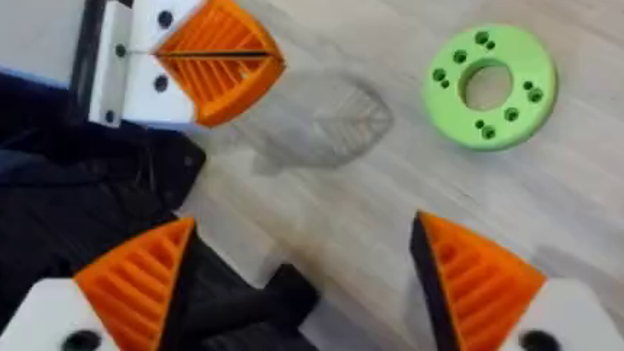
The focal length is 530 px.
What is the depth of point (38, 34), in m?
0.30
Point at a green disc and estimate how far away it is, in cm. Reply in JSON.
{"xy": [494, 45], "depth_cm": 37.8}
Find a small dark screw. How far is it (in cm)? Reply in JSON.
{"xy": [81, 343], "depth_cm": 15.3}
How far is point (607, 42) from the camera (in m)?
0.36
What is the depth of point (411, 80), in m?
0.42
